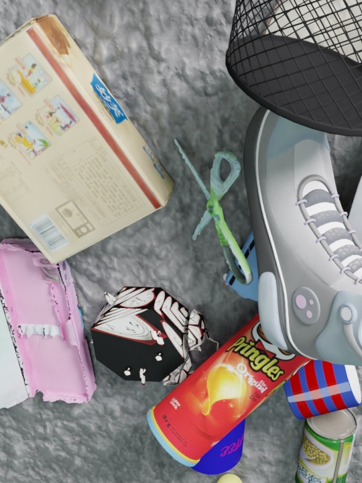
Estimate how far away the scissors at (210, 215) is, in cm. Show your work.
Edges: (218, 151), (244, 284)
Physical size parallel to the image plane ≈ 13.7 cm
Size in pixels = √((244 - 218)² + (284 - 151)²) = 136 px
Focal length ≈ 620 px
Distance from the camera = focal length · physical size / size in pixels = 620 · 13.7 / 136 = 62.5 cm
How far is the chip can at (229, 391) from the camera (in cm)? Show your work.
Edges: (162, 447), (274, 345)
Physical size parallel to the image plane ≈ 17.0 cm
Size in pixels = √((274 - 162)² + (447 - 345)²) = 151 px
Distance from the camera = focal length · physical size / size in pixels = 620 · 17.0 / 151 = 69.8 cm
